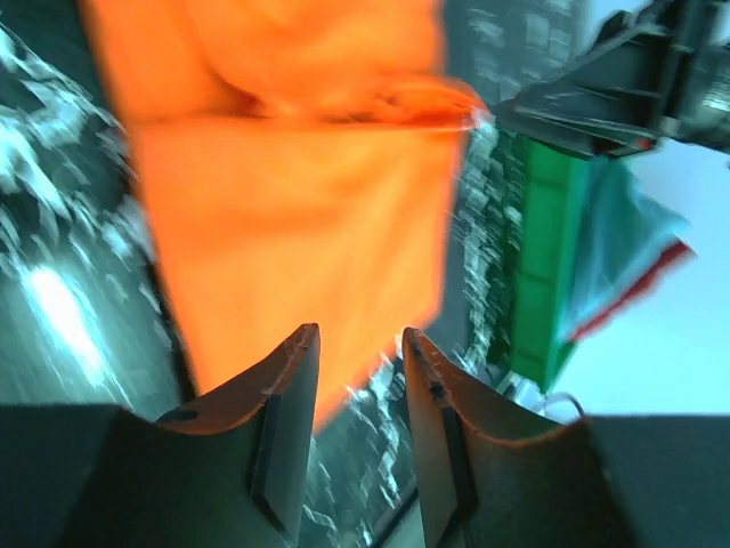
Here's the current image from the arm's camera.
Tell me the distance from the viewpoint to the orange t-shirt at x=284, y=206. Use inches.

about 8.6 inches

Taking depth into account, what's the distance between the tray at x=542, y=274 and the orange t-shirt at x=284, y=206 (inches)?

about 16.2 inches

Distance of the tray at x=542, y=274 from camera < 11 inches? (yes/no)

no

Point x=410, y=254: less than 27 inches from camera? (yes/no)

yes

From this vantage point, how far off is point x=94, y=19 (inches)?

about 5.8 inches

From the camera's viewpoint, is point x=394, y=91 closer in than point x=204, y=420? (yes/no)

no

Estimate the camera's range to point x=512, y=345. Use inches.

about 24.6 inches

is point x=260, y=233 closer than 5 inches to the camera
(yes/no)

no

